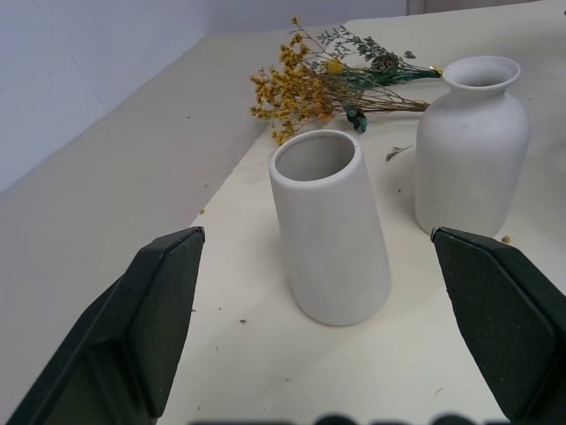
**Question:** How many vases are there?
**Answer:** There are two vases.

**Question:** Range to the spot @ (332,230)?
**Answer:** 0.203 m

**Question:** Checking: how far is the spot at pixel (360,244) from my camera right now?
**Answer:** 0.217 m

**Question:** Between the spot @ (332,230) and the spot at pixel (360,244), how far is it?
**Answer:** 0.026 m

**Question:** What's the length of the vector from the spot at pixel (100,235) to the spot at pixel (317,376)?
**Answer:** 0.307 m

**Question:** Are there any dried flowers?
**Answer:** Yes, there are.

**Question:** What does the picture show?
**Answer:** Two dark gripper fingers reach toward a pale tabletop with two white vases and a bunch of dried flowers with yellow blooms lying behind them.

